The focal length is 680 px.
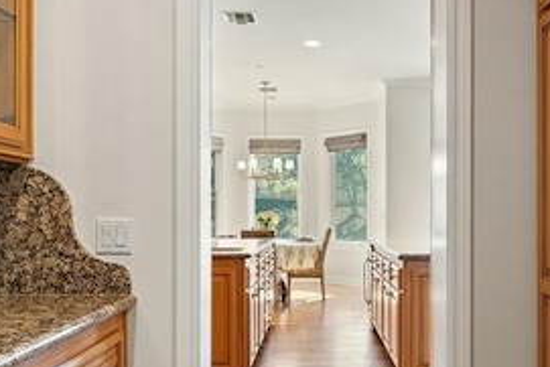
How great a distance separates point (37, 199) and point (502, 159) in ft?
4.74

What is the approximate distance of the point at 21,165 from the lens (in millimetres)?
2170

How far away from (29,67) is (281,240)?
8205 mm

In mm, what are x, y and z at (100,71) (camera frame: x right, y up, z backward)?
(-538, 341, -2169)

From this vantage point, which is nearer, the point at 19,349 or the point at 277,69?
the point at 19,349

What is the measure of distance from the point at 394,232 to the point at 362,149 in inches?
68.4

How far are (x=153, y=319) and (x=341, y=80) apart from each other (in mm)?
6763

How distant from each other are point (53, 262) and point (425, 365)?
107 inches

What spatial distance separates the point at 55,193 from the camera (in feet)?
7.09

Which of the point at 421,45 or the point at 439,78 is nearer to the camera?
the point at 439,78

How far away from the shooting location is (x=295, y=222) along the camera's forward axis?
10442 mm

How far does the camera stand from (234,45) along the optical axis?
6868 millimetres

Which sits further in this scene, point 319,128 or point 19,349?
point 319,128

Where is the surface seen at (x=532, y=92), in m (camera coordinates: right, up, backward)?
(0.79, 0.28, -2.05)

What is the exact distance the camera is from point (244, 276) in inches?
171

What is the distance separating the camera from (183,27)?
7.03 ft

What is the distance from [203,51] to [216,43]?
4.59 m

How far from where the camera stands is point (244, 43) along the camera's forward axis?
6.76 meters

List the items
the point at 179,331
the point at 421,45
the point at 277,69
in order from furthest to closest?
the point at 277,69
the point at 421,45
the point at 179,331

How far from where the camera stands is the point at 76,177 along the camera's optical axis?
2.16 metres

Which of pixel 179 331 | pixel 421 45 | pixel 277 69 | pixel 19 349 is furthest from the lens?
pixel 277 69

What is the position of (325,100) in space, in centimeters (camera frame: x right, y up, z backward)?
(75, 119, -994)

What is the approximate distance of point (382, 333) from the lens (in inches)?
212
